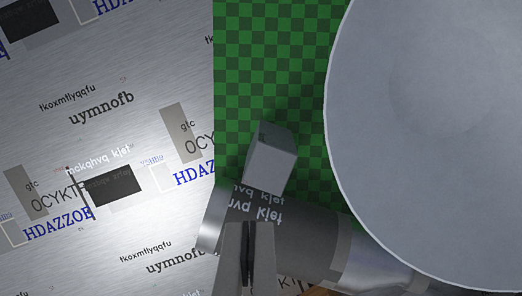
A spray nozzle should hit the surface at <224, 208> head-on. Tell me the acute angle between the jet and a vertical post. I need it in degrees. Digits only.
37
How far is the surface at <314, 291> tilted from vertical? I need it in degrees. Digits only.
0
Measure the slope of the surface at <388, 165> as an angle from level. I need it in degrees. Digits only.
53
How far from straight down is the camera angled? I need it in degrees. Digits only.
14
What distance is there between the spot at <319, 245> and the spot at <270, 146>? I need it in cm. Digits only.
9
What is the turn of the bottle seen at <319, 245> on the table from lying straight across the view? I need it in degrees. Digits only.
18
